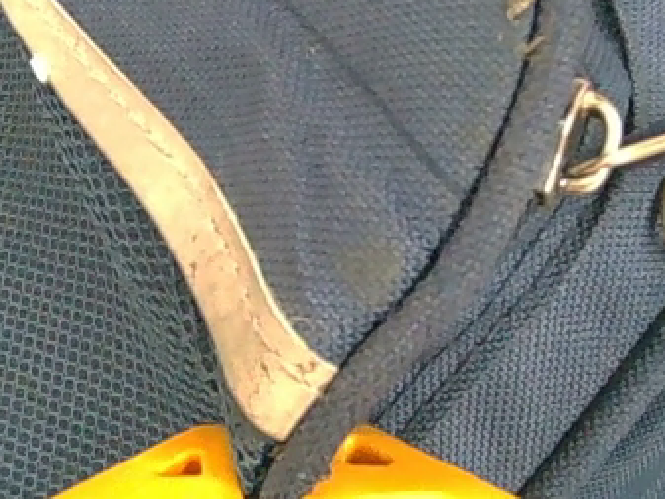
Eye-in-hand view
Find the distance between point [235, 243] and the camera.
a) 0.148 m b) 0.086 m
b)
Quick one: point [557, 247] or point [403, 286], which is farther out from the camera?
a) point [403, 286] b) point [557, 247]
b)
Can you estimate how far point [235, 243] is from point [72, 395]?
a) 0.042 m b) 0.021 m
a)
Is point [72, 395] more in the foreground than point [320, 312]?
a) Yes b) No
b)
